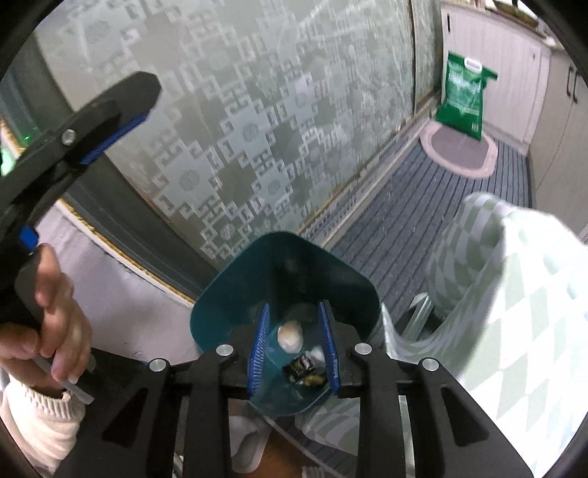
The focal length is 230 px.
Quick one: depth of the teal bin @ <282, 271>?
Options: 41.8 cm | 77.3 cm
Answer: 41.8 cm
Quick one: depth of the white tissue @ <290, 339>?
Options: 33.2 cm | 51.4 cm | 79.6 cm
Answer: 51.4 cm
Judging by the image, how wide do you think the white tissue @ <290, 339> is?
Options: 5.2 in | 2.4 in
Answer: 2.4 in
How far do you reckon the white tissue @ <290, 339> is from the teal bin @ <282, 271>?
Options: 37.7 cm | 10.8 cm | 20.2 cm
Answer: 20.2 cm
